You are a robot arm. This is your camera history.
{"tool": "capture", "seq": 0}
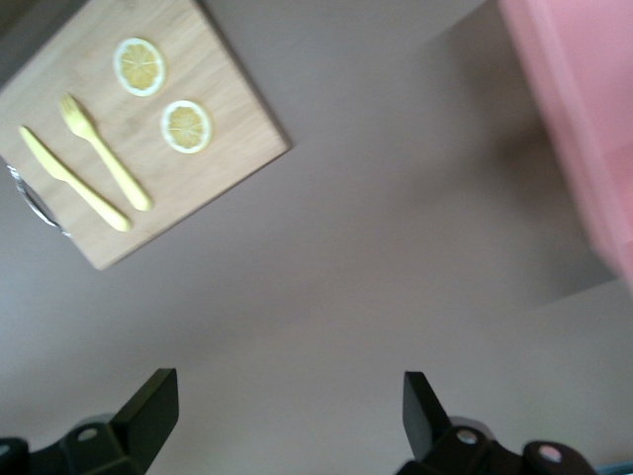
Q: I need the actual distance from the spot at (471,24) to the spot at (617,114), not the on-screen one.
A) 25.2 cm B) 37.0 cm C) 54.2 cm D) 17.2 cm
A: D) 17.2 cm
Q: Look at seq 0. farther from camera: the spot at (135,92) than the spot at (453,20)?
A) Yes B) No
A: A) Yes
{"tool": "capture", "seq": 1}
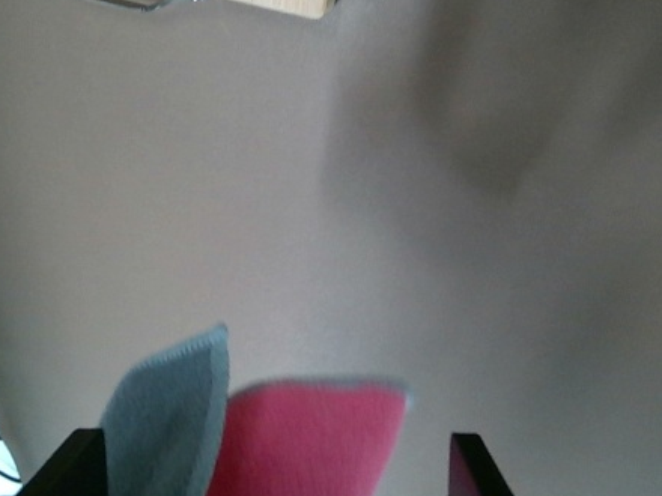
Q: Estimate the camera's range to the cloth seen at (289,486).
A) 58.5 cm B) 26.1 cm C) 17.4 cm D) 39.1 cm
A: C) 17.4 cm
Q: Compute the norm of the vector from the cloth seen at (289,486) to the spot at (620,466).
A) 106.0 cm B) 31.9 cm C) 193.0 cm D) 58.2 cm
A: B) 31.9 cm
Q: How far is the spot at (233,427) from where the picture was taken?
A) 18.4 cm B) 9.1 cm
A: A) 18.4 cm
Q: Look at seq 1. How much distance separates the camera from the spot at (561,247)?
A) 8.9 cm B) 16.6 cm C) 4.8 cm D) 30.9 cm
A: D) 30.9 cm
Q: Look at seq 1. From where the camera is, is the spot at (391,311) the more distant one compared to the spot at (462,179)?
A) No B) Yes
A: B) Yes
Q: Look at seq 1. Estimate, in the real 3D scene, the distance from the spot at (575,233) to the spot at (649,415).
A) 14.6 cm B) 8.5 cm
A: A) 14.6 cm
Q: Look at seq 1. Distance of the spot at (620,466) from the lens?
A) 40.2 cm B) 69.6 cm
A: A) 40.2 cm
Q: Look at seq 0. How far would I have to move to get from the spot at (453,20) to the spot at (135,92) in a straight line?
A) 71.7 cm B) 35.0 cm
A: B) 35.0 cm
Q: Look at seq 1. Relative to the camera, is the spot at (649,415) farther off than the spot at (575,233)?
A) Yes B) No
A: A) Yes
